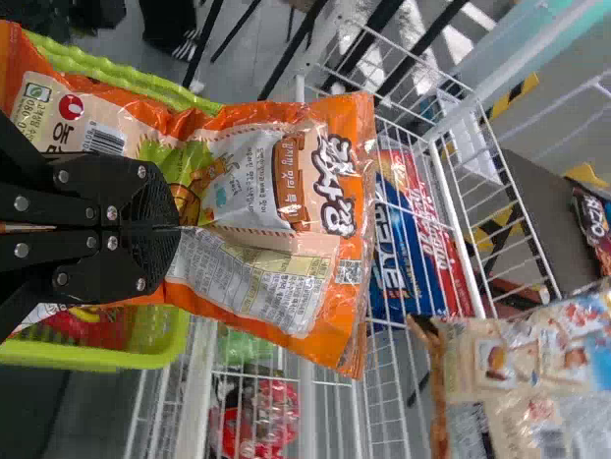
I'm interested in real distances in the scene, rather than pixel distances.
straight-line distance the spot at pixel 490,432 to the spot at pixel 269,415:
15.8 inches
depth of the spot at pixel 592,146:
60.9 inches
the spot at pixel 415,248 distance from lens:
20.7 inches
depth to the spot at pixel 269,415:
24.6 inches
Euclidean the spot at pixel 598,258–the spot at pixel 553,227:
7.3 inches
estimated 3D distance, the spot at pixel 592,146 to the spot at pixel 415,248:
58.6 inches
